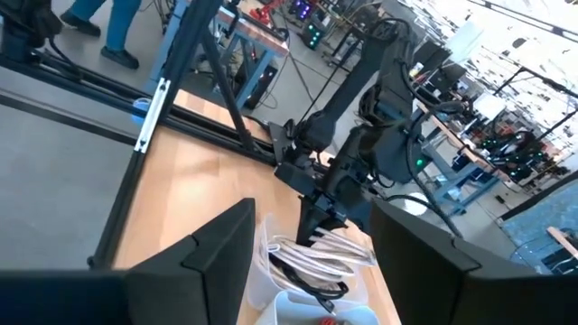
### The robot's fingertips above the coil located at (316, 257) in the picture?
Yes

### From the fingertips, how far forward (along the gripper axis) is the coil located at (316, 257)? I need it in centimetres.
Roughly 25.3 centimetres

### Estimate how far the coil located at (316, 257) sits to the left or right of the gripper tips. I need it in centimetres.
Right: 3.0 centimetres

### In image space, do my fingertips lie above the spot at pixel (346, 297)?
Yes

